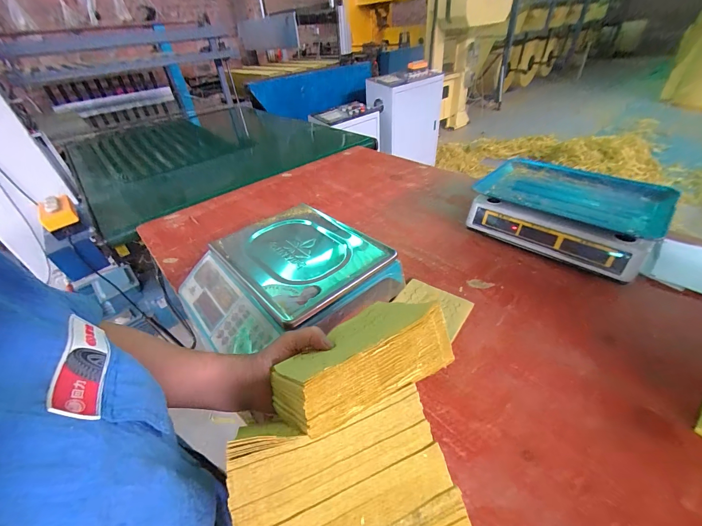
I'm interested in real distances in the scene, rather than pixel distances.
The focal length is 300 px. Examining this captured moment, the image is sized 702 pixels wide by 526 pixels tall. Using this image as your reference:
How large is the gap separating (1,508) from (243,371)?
0.201 meters

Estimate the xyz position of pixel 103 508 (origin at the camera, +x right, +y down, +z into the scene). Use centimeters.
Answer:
(-13.4, 13.2, 16.1)

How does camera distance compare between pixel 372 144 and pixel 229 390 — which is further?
pixel 372 144

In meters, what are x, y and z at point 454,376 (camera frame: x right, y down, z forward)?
(0.151, 0.165, 0.433)

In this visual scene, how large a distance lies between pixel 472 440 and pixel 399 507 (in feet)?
0.595

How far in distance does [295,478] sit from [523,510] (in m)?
0.258

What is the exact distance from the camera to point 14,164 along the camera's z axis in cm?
103.2

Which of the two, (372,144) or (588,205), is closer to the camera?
(588,205)

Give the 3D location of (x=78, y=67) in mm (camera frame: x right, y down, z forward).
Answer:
(-1809, -1303, 1983)

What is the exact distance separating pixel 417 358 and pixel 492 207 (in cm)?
50.0

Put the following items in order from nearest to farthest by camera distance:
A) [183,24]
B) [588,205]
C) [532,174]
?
[588,205] → [532,174] → [183,24]

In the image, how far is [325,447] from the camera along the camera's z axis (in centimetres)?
23.3

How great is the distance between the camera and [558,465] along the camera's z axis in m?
0.338

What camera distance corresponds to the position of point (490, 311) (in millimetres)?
529

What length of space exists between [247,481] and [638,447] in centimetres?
42.8

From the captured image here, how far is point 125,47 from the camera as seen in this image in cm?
203.2

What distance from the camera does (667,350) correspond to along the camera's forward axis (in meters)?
0.447

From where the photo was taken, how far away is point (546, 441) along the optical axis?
14.07 inches

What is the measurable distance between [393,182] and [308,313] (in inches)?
27.48

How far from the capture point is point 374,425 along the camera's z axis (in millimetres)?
247

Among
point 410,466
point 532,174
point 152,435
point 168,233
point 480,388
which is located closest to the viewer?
point 152,435

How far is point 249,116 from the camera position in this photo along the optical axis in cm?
221.6

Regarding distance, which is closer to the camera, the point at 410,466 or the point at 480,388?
the point at 410,466
